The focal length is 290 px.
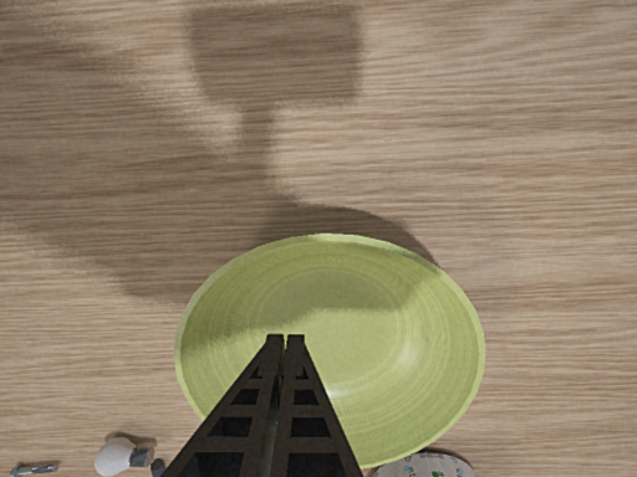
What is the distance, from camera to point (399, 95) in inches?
5.14

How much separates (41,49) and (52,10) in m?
0.017

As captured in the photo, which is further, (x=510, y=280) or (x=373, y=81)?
(x=510, y=280)

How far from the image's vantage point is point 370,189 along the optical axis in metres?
0.147

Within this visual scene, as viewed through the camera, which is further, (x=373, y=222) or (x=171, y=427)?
(x=171, y=427)

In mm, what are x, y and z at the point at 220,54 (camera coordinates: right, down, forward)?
(-42, -79, 126)

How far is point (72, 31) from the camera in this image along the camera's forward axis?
124 millimetres

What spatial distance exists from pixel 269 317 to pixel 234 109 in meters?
0.112

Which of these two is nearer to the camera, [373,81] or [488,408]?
[373,81]

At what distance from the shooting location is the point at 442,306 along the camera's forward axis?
0.145 m

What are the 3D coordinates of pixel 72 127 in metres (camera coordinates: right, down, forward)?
(-0.115, -0.052, 0.138)

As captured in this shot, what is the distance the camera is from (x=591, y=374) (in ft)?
0.623

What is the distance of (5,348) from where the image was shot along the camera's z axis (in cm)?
19.0

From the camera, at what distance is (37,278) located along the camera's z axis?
0.556 ft

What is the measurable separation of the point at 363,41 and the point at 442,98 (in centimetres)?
4.2

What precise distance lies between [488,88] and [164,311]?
0.672ft

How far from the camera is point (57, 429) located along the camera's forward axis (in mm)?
218
